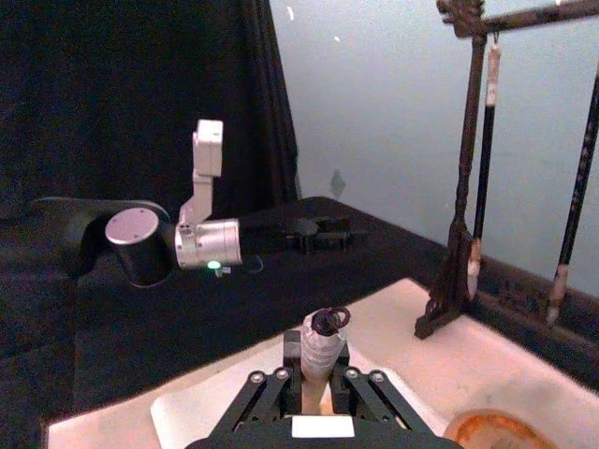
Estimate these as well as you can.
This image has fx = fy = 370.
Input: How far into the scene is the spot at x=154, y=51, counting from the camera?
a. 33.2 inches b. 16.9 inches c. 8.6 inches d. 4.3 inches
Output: a
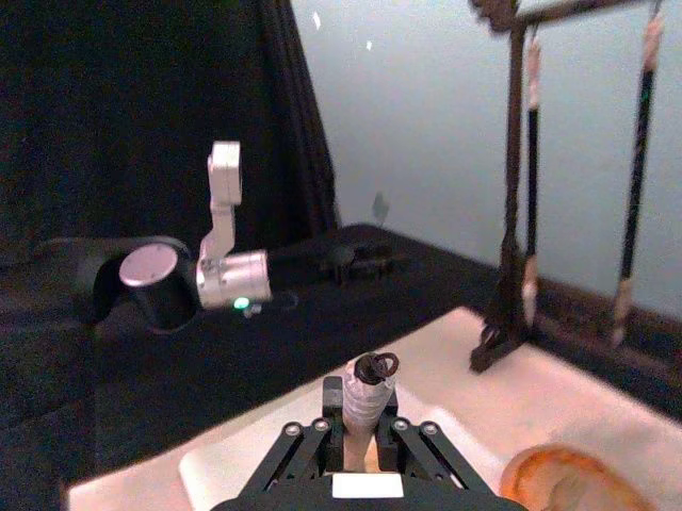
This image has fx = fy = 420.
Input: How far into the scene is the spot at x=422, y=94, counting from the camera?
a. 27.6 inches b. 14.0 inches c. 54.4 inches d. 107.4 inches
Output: a
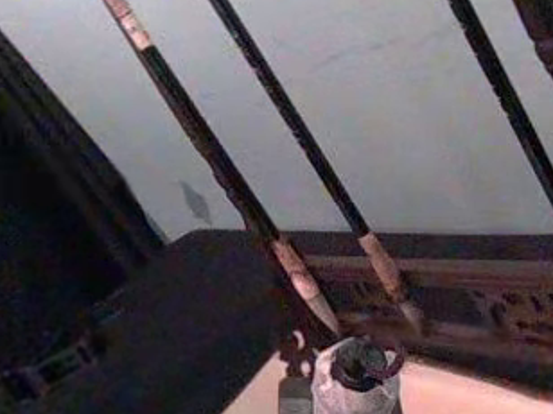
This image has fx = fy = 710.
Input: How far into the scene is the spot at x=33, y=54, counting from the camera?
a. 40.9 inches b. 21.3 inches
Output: a
